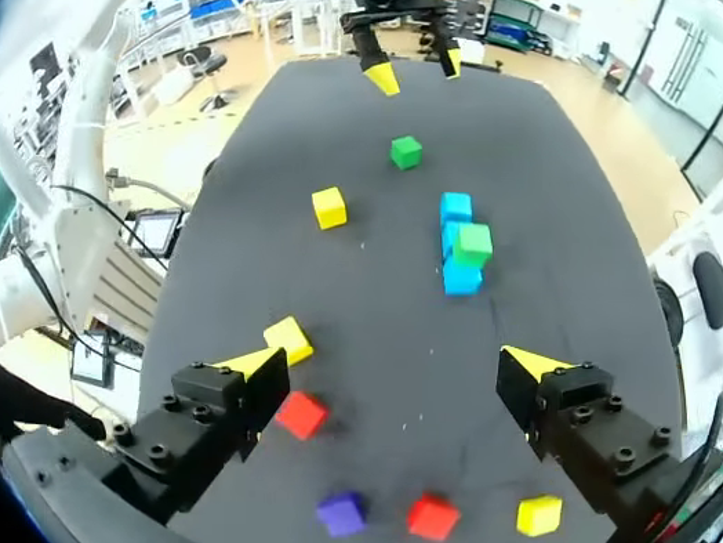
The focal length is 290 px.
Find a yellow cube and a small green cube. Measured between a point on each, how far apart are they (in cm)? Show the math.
Yellow cube: at (329, 203), depth ≈ 30.5 cm
Small green cube: at (404, 148), depth ≈ 36.8 cm
Gap across the image ≈ 11.7 cm
Depth gap = 36.8 - 30.5 = 6.3 cm
Total distance = √(gap across the image² + depth gap²) = √(11.7² + 6.3²) = 13.3 cm
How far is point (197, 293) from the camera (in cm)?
26.2
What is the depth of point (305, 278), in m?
0.288
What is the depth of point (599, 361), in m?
0.259
